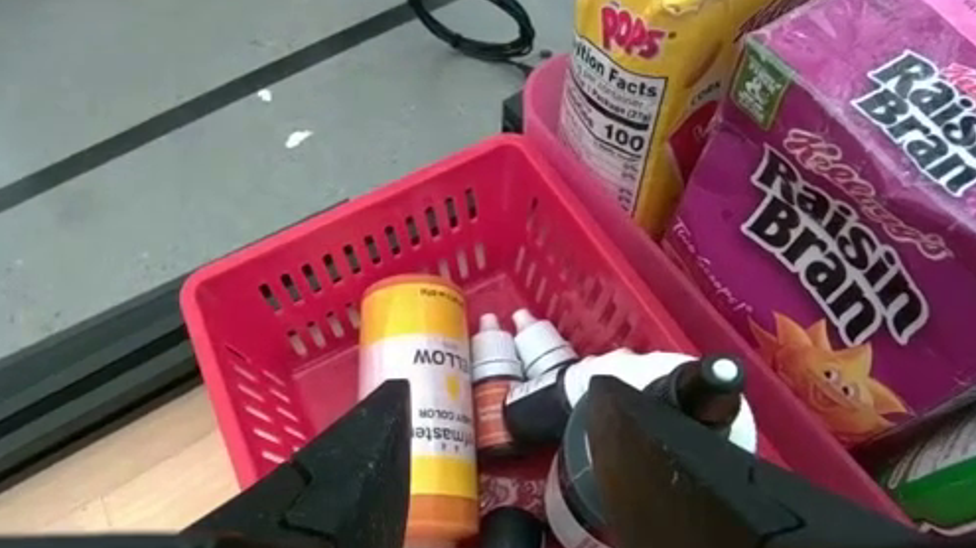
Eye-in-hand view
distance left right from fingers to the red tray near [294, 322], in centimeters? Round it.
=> left 6 cm
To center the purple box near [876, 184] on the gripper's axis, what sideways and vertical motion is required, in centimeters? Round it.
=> right 6 cm and up 4 cm
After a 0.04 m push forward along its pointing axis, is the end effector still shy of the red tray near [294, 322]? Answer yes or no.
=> yes
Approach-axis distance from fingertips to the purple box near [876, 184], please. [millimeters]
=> about 11 mm
